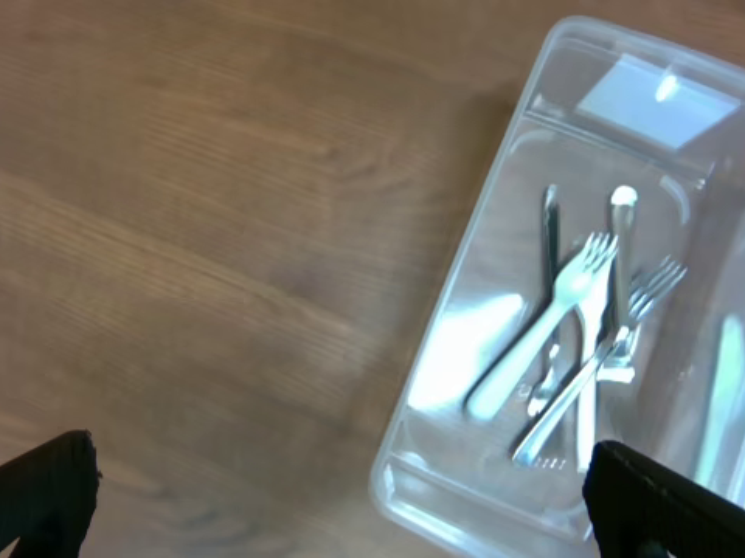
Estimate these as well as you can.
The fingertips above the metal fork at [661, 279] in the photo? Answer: no
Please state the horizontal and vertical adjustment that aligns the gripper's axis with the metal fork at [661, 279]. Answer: right 9.5 in, then down 3.8 in
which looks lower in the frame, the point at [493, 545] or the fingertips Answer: the point at [493, 545]
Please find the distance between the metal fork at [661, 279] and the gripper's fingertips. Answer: 14.8 in
